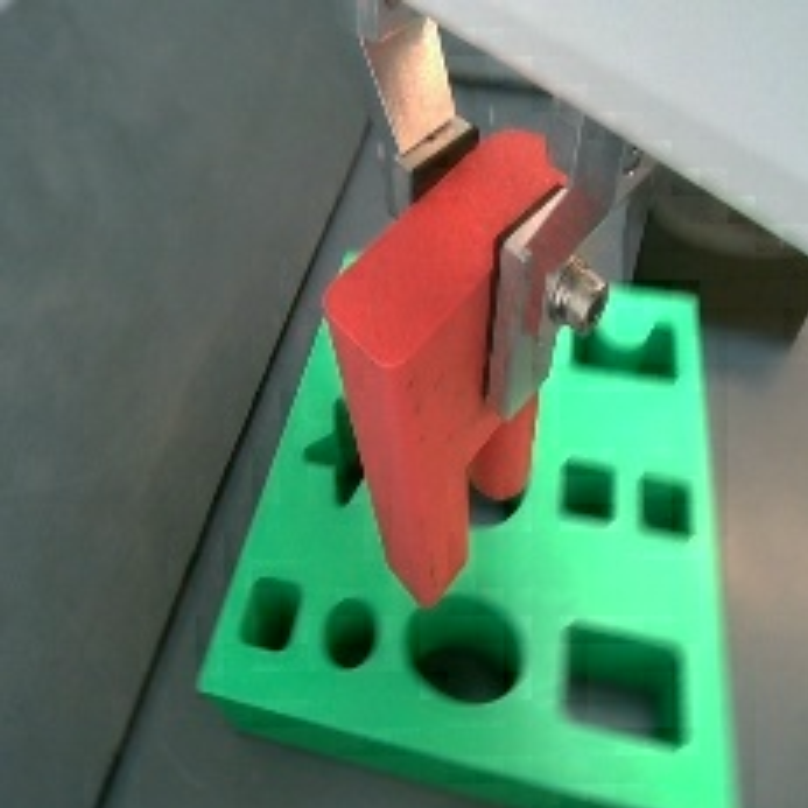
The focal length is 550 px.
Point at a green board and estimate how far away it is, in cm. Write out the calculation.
Position in the image: (575, 669)
Endpoints: (225, 603), (714, 563)
Size in the image = sqrt((714 - 225)^2 + (603 - 563)^2) = 491 px
Actual size ≈ 23.7 cm
Distance from the camera = focal length * actual size / size in the image = 550 * 23.7 / 491 = 26.5 cm
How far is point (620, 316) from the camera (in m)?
0.34
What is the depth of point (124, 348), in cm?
32.1
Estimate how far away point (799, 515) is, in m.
0.33
